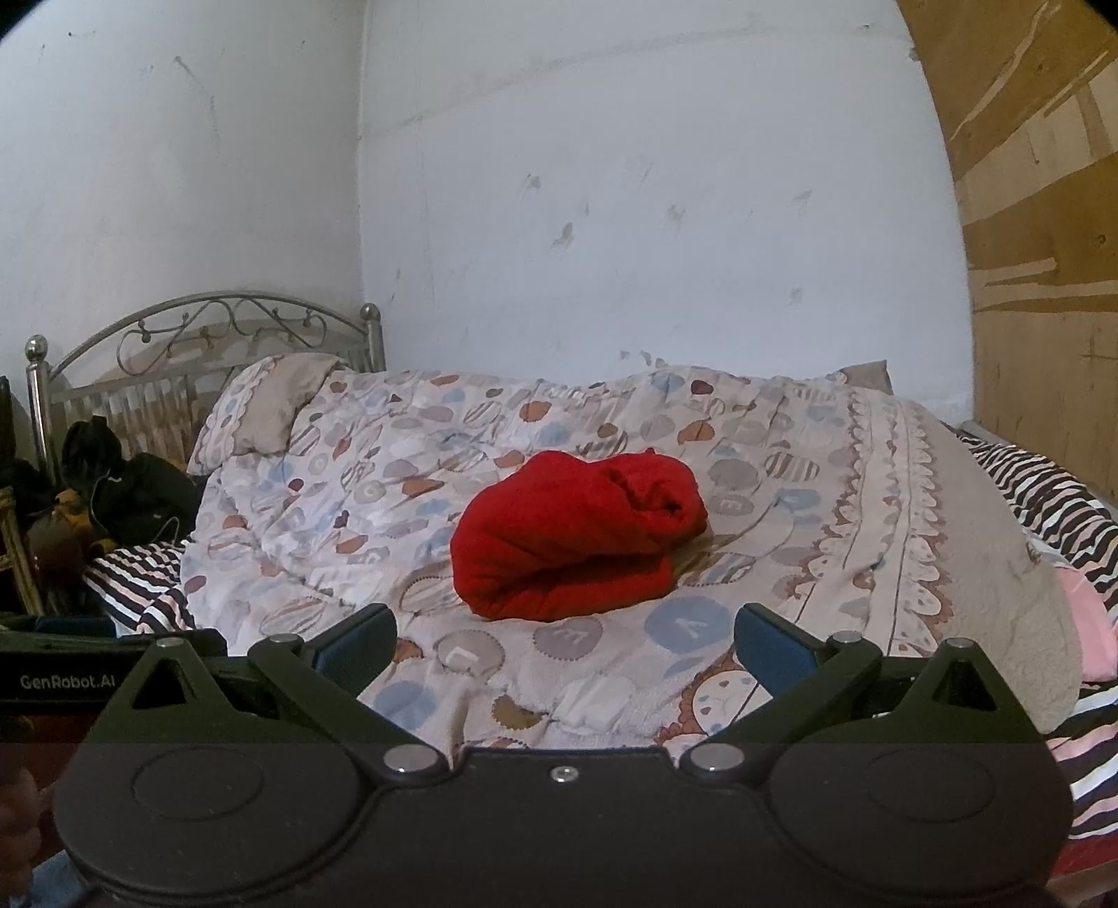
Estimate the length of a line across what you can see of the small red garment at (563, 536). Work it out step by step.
True span ≈ 21.0 cm
Opposite edges: (452, 536), (695, 536)
Span in the image = 695 - 452 = 243 px
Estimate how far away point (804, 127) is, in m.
1.288
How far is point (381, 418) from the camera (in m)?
0.988
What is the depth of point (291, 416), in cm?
104.3
